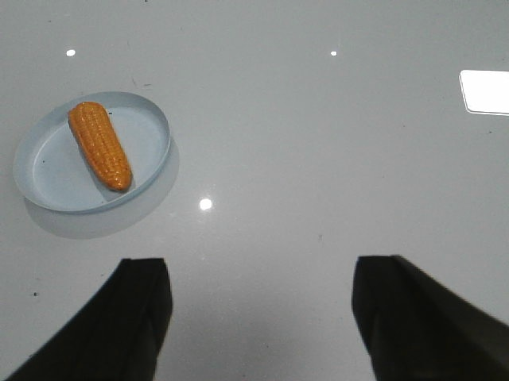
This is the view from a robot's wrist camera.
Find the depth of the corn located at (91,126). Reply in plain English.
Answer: The estimated depth of the corn located at (91,126) from the camera is 45.4 cm.
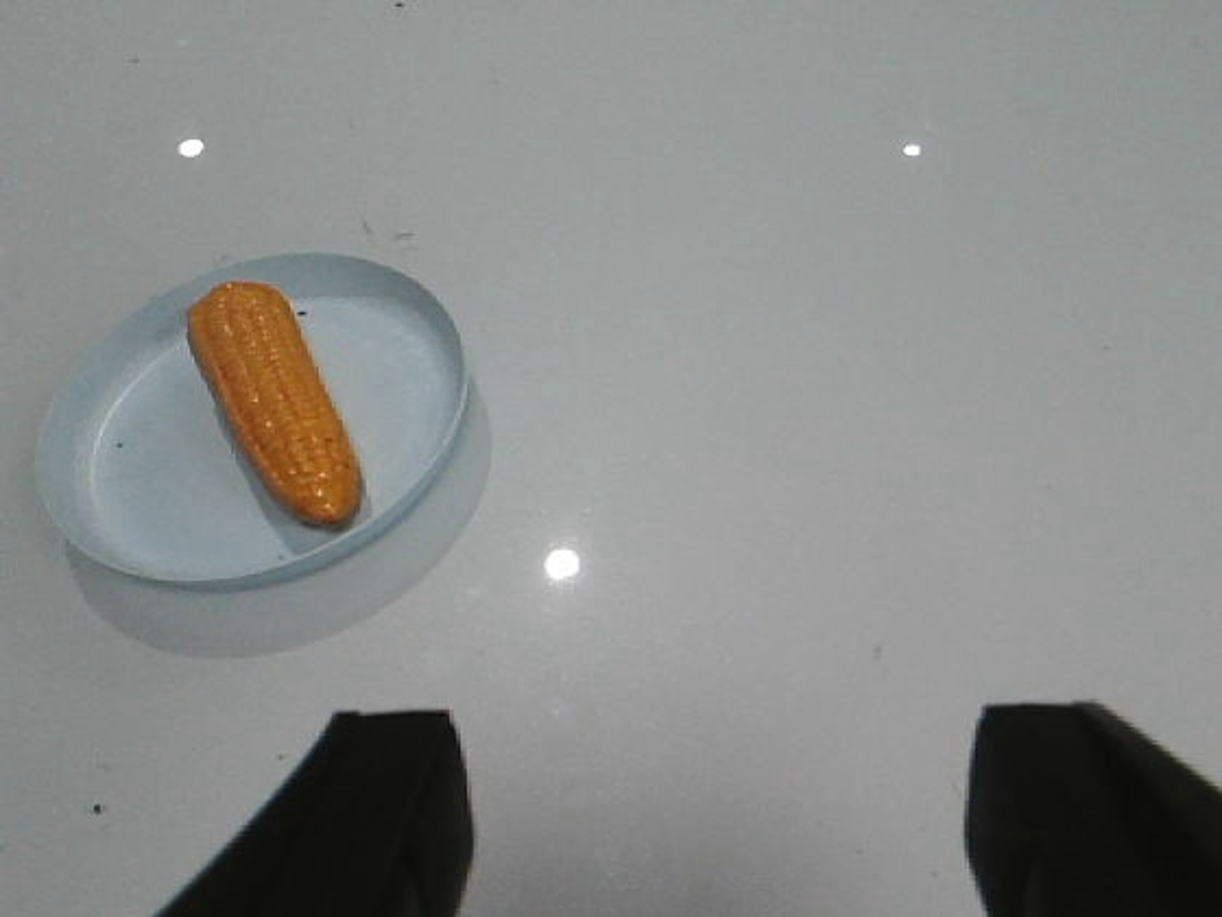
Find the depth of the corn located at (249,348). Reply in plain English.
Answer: The estimated depth of the corn located at (249,348) from the camera is 45.6 cm.
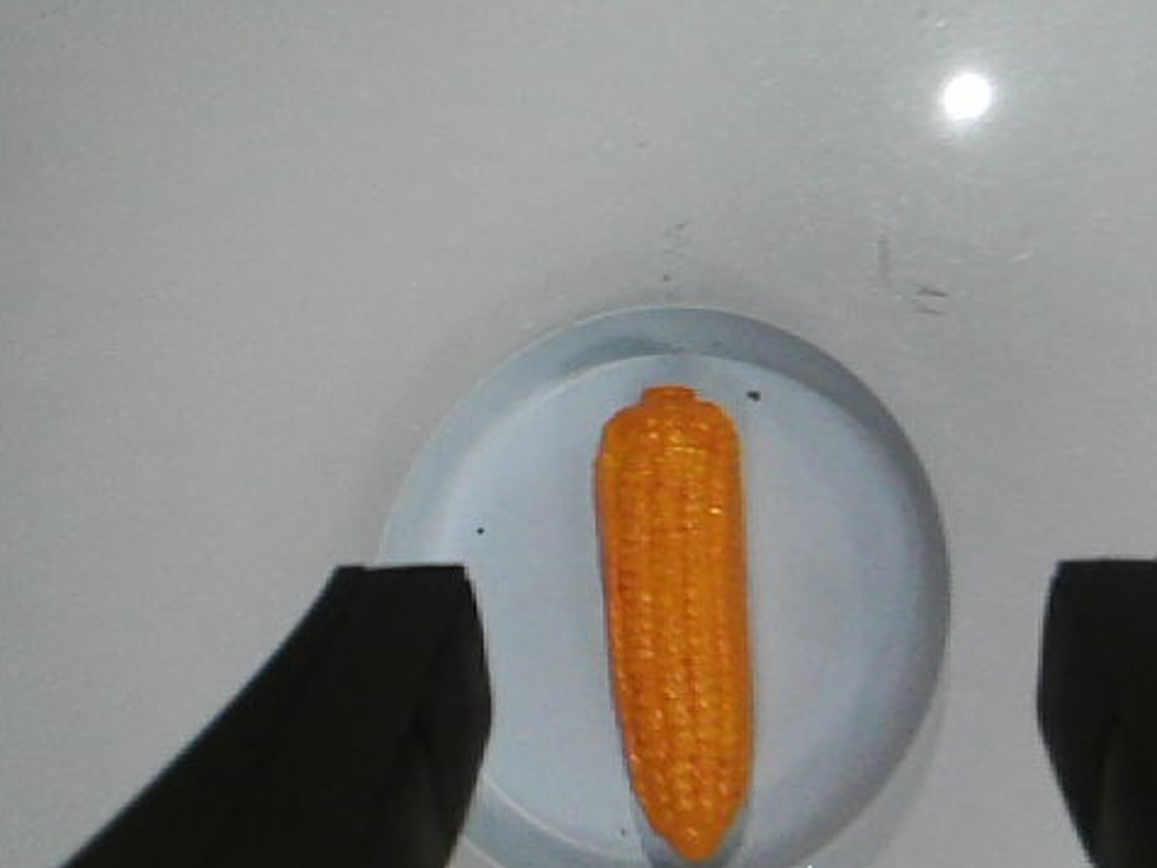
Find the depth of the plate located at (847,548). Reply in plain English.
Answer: The estimated depth of the plate located at (847,548) from the camera is 38.0 cm.
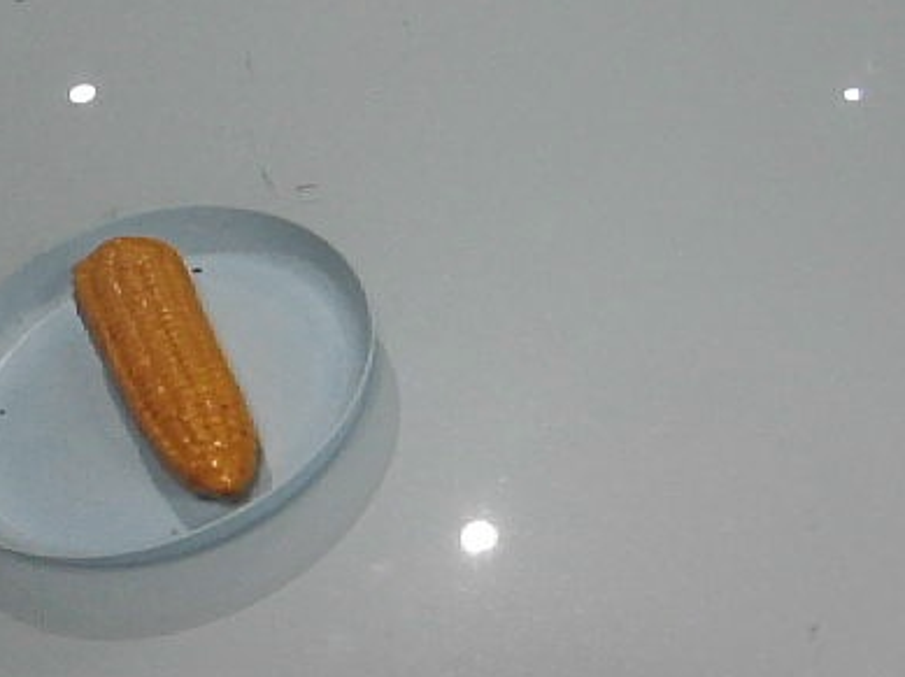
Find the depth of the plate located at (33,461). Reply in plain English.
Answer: The estimated depth of the plate located at (33,461) from the camera is 46.5 cm.
